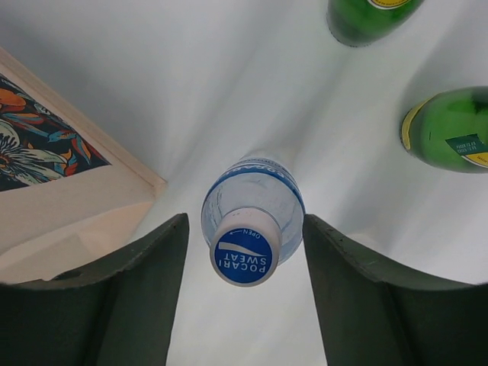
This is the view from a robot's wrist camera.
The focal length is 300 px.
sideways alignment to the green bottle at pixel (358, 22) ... 3.5 inches right
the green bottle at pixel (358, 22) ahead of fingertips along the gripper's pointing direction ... 6.5 inches
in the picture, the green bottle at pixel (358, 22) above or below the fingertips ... above
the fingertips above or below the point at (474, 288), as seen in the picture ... above
